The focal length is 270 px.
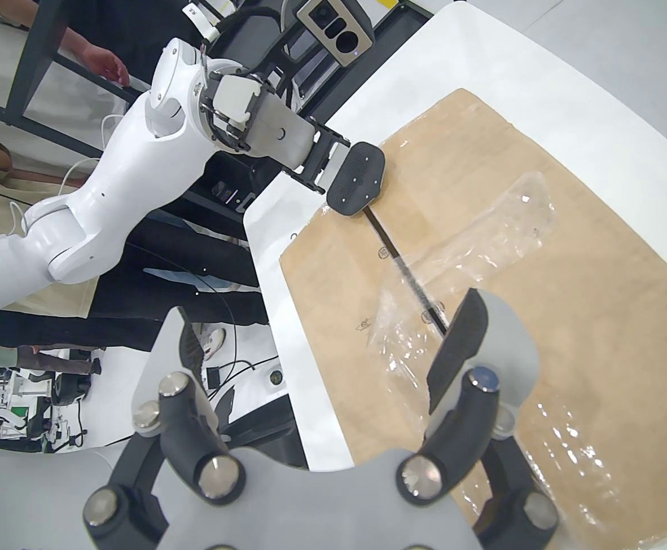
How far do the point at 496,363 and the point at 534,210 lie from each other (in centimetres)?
15.1

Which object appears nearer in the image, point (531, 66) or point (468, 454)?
point (468, 454)

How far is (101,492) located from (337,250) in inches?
9.14

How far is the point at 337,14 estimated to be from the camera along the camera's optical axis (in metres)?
0.187

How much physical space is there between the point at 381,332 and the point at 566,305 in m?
0.126

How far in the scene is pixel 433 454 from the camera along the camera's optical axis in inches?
2.39

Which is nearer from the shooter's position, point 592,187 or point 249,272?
point 592,187

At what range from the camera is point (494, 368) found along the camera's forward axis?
0.245ft

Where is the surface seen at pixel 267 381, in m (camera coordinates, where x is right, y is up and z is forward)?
(-0.204, -0.329, 0.809)

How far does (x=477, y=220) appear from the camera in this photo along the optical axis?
0.198m

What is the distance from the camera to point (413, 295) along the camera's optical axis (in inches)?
8.46

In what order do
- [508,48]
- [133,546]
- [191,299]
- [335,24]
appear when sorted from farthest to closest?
[191,299], [508,48], [335,24], [133,546]

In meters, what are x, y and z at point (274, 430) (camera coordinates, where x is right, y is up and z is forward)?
(-0.183, -0.480, 0.807)

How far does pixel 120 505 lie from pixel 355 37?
0.951 ft

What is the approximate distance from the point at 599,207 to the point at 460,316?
0.472 feet

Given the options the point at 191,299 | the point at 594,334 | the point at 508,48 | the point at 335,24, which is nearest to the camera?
the point at 594,334

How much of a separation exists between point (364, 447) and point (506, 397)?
17.7 centimetres

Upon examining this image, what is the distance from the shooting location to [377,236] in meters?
0.247

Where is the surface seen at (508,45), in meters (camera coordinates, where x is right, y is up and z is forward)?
(0.255, 0.334, 0.372)

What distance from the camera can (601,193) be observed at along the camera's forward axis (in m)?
0.278

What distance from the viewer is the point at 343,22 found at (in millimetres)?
194

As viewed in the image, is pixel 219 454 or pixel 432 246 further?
pixel 432 246

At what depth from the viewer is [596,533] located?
11.5 cm
